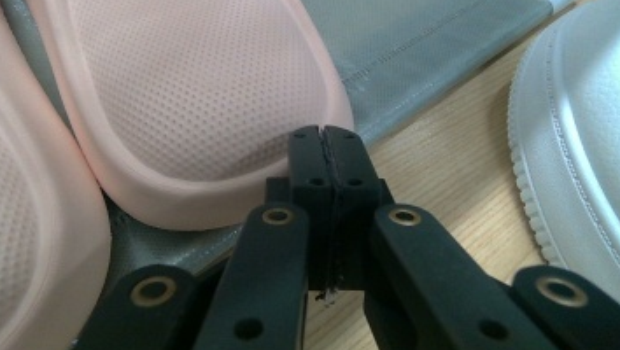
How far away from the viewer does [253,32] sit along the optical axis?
127 mm

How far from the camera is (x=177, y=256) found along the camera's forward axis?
0.384ft

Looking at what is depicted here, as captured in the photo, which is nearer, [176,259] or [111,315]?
[111,315]

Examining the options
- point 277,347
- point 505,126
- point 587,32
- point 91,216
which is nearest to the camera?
point 277,347

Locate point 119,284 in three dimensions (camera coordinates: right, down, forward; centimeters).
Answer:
(-3.0, 1.7, 6.0)

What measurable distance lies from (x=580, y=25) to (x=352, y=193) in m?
0.121

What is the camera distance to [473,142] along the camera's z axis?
0.160 metres

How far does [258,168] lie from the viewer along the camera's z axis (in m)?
0.110

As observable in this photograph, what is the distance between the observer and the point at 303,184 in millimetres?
80

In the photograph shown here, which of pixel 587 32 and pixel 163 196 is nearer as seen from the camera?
pixel 163 196

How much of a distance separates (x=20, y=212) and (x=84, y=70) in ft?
0.152

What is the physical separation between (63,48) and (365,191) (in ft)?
0.343

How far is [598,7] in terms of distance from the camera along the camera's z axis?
0.137 metres

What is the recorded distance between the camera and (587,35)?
0.133 metres

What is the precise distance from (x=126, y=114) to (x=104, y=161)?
0.015 m

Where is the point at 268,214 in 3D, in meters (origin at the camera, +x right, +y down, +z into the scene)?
(-0.008, 0.008, 0.076)

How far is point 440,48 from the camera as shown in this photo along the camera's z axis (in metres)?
0.175

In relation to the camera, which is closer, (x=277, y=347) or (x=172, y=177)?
(x=277, y=347)

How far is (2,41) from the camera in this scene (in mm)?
115

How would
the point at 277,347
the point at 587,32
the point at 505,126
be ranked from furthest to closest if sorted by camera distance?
the point at 505,126 > the point at 587,32 > the point at 277,347

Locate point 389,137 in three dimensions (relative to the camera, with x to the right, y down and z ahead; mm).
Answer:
(32, -15, 156)

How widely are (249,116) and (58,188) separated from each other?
2.15 inches
